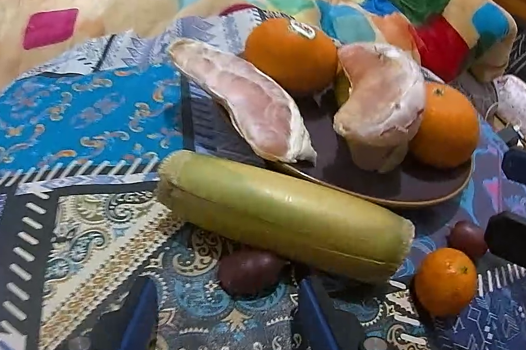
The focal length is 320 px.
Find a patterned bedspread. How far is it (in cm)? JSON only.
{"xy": [104, 200], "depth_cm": 16.2}
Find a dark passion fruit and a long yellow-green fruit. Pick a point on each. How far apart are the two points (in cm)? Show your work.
Dark passion fruit: at (249, 270), depth ≈ 13.2 cm
Long yellow-green fruit: at (282, 213), depth ≈ 12.6 cm
Offset across the image ≈ 2.7 cm
Depth offset = 13.2 - 12.6 = 0.6 cm
Straight-line distance = sqrt(offset across the image^2 + depth offset^2) = sqrt(2.7^2 + 0.6^2) = 2.8 cm
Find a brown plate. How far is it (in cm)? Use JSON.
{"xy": [409, 187], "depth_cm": 16.6}
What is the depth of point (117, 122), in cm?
20.3
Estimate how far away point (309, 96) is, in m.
0.227
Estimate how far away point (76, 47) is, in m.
0.364
